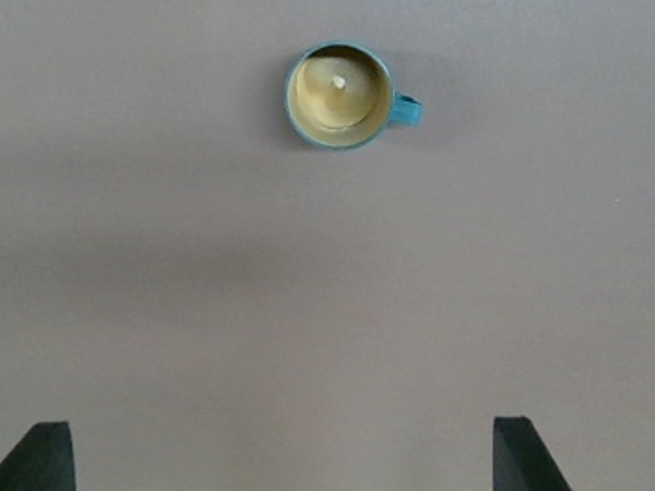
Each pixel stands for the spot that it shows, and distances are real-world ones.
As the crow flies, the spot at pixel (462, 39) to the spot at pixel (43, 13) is 14.4 inches.
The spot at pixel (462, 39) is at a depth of 23.9 inches.
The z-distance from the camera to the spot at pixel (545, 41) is 23.8 inches.
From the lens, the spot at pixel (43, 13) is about 23.8 inches away.
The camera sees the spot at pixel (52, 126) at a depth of 24.9 inches.
